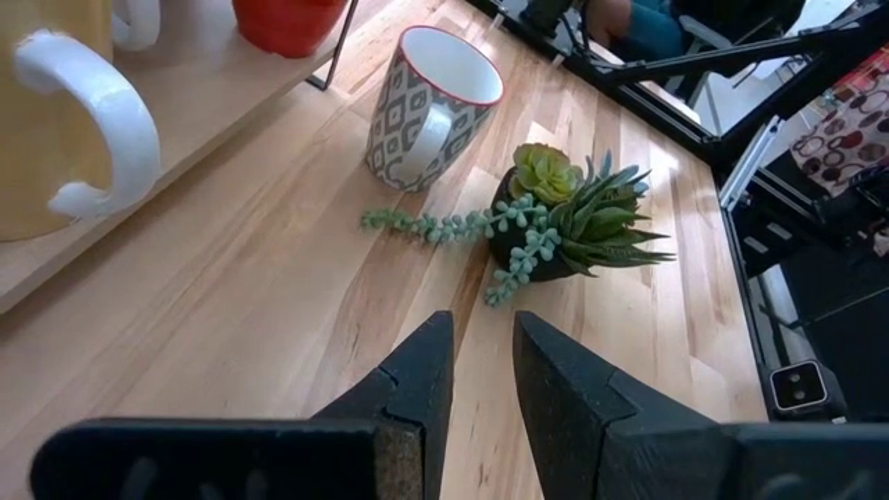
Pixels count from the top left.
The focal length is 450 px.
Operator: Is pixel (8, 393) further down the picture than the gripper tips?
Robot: Yes.
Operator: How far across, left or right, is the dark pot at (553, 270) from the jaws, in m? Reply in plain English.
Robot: The left/right displacement of the dark pot at (553, 270) relative to the tool tip is 0.07 m to the right.
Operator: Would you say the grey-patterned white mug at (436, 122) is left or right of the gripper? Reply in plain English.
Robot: The lateral correction needed for the grey-patterned white mug at (436, 122) is to the left.
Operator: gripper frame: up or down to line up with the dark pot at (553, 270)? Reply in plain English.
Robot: For pointing at the dark pot at (553, 270), the required vertical shift in gripper coordinates is down.
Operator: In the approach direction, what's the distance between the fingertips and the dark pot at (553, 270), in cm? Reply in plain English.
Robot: Along the tool axis, the dark pot at (553, 270) sits beyond the tool tip by 21 cm.
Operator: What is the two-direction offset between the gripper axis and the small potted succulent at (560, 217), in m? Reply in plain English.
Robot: To line the gripper up with the small potted succulent at (560, 217) in its own frame, it should move 0.07 m to the right and 0.03 m down.
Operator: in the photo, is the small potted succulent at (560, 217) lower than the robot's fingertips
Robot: No.
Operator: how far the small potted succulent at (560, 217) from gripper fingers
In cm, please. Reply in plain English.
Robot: Measured at the fingertips, my distance to the small potted succulent at (560, 217) is 23 cm.
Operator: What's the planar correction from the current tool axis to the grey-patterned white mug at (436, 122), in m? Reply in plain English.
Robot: The in-plane displacement from the gripper axis to the grey-patterned white mug at (436, 122) amounts to 0.02 m to the left and 0.04 m up.
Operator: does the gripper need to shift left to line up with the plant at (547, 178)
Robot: No
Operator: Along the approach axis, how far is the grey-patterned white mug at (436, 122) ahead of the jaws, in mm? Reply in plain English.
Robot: In the pointing direction, the distance still to close between the jaws and the grey-patterned white mug at (436, 122) is 207 mm.
